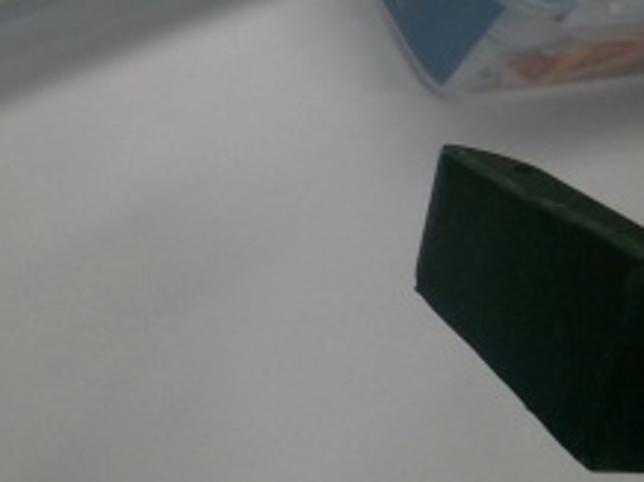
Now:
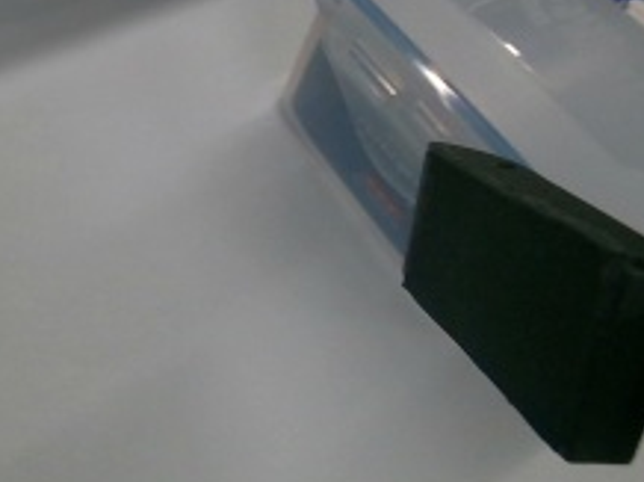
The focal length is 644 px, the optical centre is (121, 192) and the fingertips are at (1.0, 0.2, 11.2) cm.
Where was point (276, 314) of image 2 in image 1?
[286, 320]
